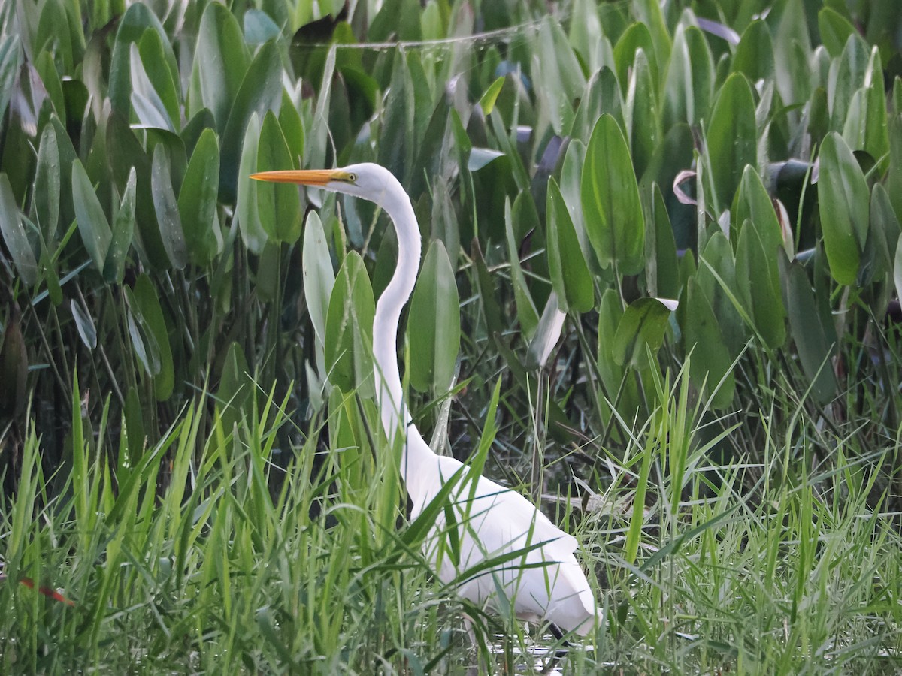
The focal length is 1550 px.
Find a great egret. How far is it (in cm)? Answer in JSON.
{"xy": [424, 469], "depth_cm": 188.1}
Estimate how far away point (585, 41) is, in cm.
259.9
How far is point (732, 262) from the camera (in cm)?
206.7
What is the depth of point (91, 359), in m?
2.195
